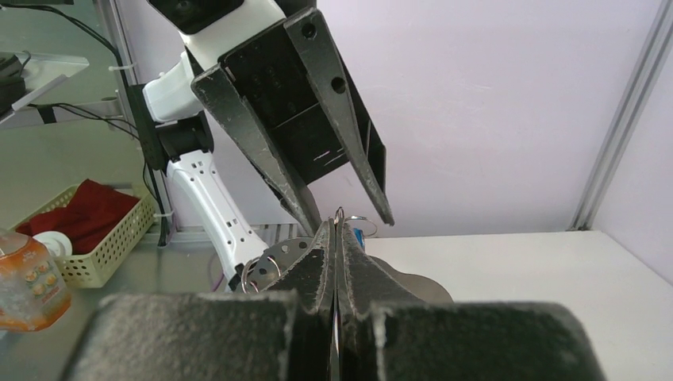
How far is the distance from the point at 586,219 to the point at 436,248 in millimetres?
431

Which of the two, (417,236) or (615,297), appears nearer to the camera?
(615,297)

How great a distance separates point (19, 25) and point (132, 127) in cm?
23.1

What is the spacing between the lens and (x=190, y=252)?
0.737 meters

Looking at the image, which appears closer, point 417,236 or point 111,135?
point 111,135

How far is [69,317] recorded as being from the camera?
57.9cm

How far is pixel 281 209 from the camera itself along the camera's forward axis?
0.818m

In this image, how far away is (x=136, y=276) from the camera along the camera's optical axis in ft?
2.207

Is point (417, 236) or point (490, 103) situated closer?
point (490, 103)

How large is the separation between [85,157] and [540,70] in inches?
41.22

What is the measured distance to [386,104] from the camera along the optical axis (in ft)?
2.350

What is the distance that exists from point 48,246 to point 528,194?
1.050 meters

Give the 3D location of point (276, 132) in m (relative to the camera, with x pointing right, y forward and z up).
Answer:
(-0.040, 0.218, 0.037)

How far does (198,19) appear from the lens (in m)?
0.180

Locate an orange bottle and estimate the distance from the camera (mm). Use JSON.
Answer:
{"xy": [27, 277], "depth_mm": 509}

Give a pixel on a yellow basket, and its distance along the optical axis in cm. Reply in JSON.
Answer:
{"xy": [96, 253], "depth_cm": 61.5}

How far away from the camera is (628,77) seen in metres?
0.722

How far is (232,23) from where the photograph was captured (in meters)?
0.188

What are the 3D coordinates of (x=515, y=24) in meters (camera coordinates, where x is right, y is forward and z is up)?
(0.341, 0.657, 0.323)
